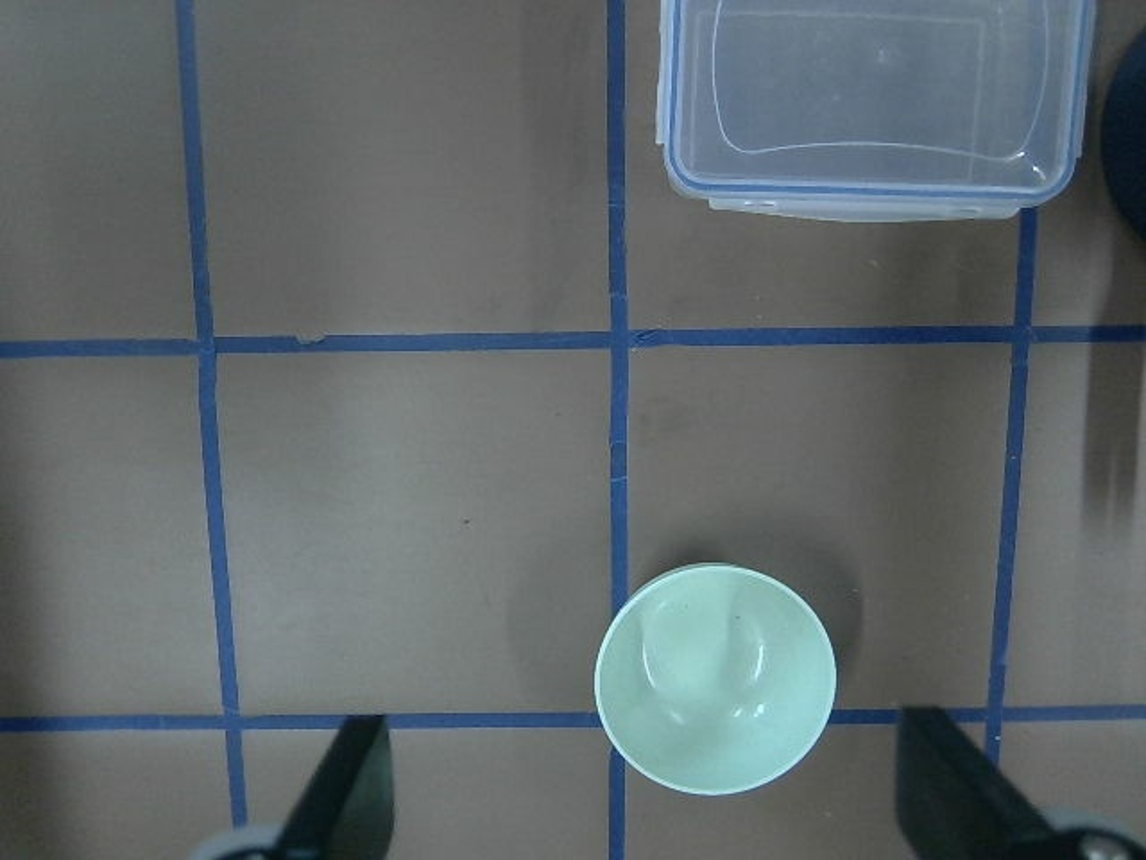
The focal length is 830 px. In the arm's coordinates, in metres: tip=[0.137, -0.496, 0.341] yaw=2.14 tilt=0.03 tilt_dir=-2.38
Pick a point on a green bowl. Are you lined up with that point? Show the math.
Green bowl: at (713, 681)
Going straight down, the gripper lands at: (601, 478)
Gap right in the image ≈ 0.067 m
Gap up in the image ≈ -0.129 m
Image right, in the arm's axes = (cos(yaw), sin(yaw)) = (cos(2.14), sin(2.14)) = (-0.539, 0.842)
Image up, in the arm's axes = (-sin(yaw), cos(yaw)) = (-0.842, -0.539)
Move = gap right × image right + gap up × image up = 0.067 × (-0.539, 0.842) + (-0.129) × (-0.842, -0.539) = (0.073, 0.126) m
Target = tip + move = (0.137, -0.496) + (0.073, 0.126) = (0.210, -0.370) m
Distance to move = √(0.073² + 0.126²) = 0.146 m
Lined up (within 0.02 m)? 0.146 ≥ 0.02, so no
